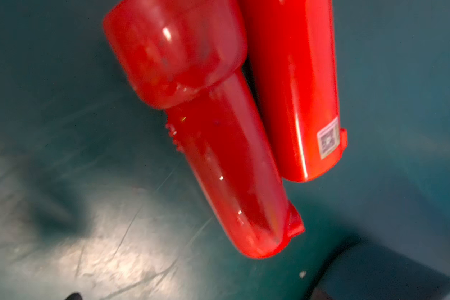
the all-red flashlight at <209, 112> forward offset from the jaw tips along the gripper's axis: 1 inch
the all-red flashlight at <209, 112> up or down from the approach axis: up
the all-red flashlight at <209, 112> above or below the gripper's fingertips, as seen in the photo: above
